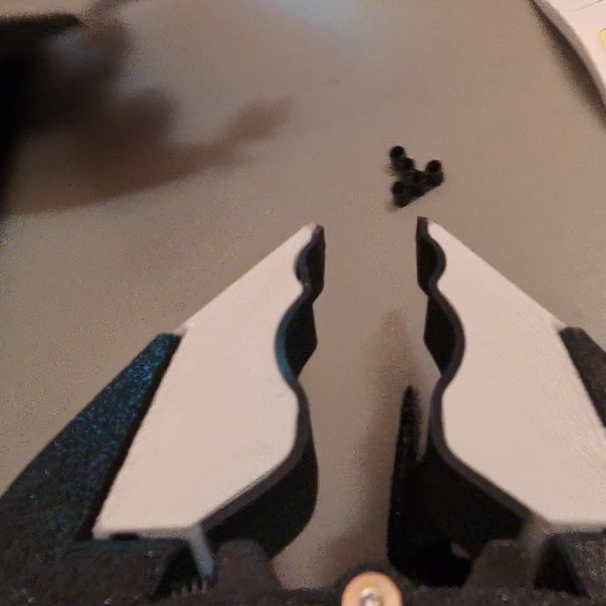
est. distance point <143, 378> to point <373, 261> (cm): 12.4
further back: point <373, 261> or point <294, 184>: point <294, 184>
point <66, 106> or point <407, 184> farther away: point <66, 106>
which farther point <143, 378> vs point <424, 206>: point <424, 206>
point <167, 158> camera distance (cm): 26.5
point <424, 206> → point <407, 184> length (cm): 1.1
